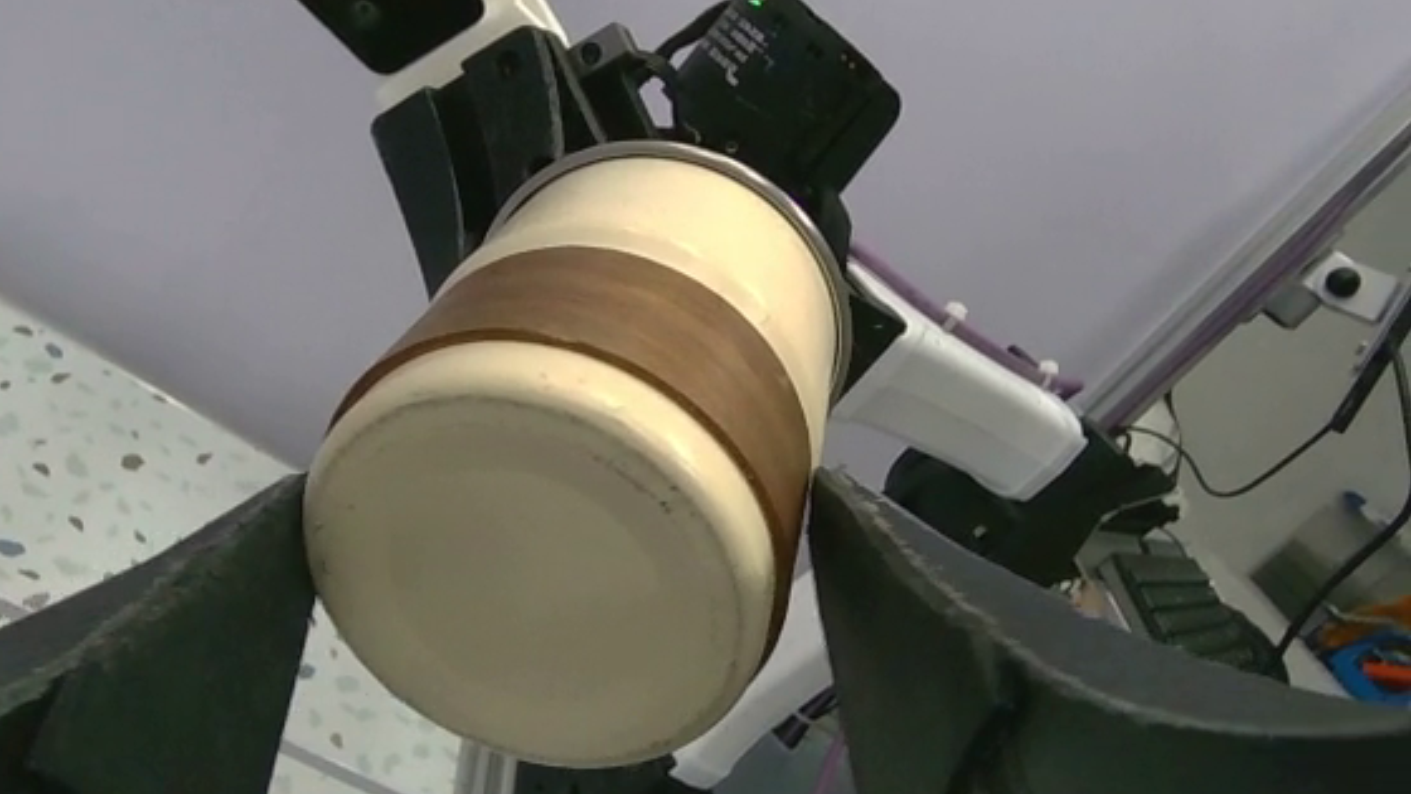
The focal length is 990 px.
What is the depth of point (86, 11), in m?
0.726
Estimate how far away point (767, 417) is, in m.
0.129
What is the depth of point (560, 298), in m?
0.129
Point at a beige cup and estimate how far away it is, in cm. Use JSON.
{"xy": [553, 495], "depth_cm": 11.9}
